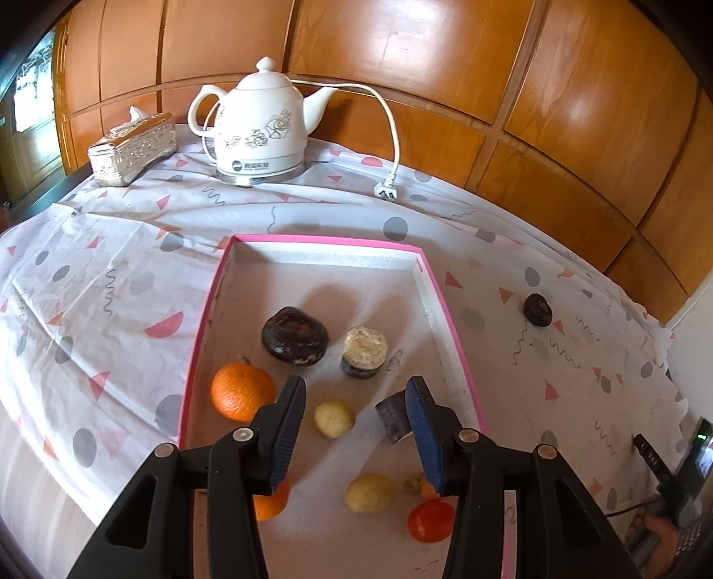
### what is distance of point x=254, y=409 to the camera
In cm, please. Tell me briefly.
Close to 14.2 cm.

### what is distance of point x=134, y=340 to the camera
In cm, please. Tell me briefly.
Close to 17.4 cm.

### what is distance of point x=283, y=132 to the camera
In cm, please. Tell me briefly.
Close to 31.2 cm.

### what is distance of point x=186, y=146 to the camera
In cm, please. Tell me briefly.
Close to 42.9 cm.

